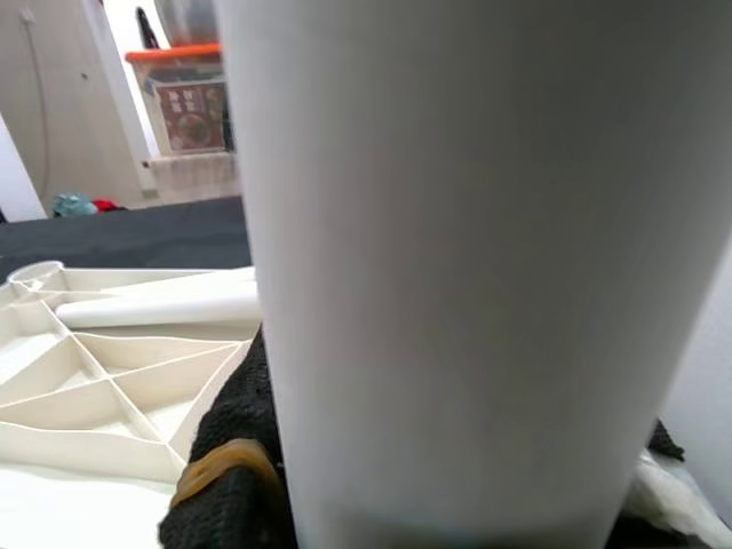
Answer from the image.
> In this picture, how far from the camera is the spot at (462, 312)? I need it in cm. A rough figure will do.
5 centimetres or so.
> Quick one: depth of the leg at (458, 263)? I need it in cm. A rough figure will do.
Looks like 5 centimetres.
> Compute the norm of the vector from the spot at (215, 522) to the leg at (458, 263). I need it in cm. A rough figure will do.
Just about 5 centimetres.
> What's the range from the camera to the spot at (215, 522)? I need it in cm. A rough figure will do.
Around 6 centimetres.
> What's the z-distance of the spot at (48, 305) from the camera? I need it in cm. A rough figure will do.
Approximately 44 centimetres.
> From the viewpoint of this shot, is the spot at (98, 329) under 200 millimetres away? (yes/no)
No
